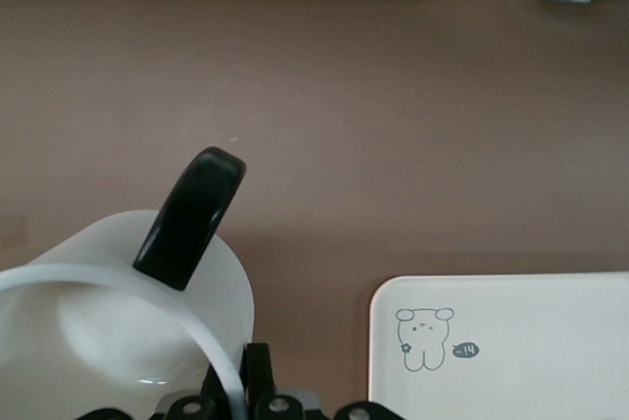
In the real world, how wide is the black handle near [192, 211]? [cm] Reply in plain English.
I'd put it at 1.7 centimetres.
